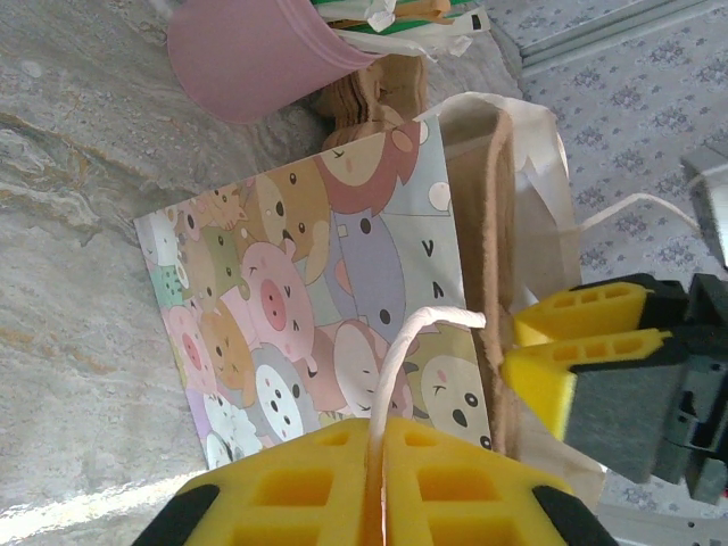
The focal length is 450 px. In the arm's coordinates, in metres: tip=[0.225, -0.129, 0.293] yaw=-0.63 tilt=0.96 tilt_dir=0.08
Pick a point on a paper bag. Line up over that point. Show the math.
Paper bag: pixel (286, 320)
Where the gripper would land: (53, 364)
Error right in the picture ≈ 0.061 m
Error up in the picture ≈ 0.027 m
Picture right, in the arm's axes = (cos(yaw), sin(yaw)) = (cos(-0.63), sin(-0.63)) = (0.808, -0.589)
Picture up, in the arm's axes = (-sin(yaw), cos(yaw)) = (0.589, 0.808)
Move = error right * picture right + error up * picture up = 0.061 * (0.808, -0.589) + 0.027 * (0.589, 0.808) = (0.065, -0.014) m
New position = tip + move = (0.225, -0.129) + (0.065, -0.014) = (0.290, -0.143) m
Length of the move = sqrt(0.065^2 + (-0.014)^2) = 0.066 m
Lined up already (within 0.02 m)? 0.066 >= 0.02, so no
